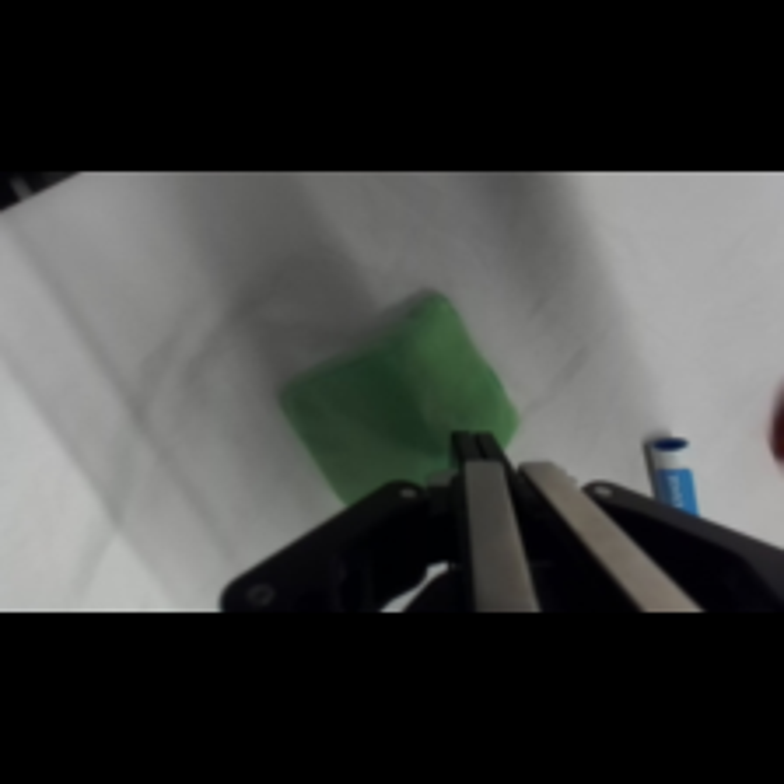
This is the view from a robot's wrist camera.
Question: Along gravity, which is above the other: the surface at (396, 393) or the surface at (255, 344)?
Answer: The surface at (396, 393)

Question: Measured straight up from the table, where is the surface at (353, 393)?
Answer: 1.6 centimetres

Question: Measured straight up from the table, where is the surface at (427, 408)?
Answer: 2.1 centimetres

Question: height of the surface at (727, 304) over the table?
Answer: 0.0 centimetres

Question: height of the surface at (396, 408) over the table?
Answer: 2.0 centimetres

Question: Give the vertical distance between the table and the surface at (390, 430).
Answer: 1.9 centimetres

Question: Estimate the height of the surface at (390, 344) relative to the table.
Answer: 1.6 centimetres

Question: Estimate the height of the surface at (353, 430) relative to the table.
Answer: 1.5 centimetres

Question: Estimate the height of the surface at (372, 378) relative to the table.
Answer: 1.8 centimetres

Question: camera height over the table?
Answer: 21.1 centimetres

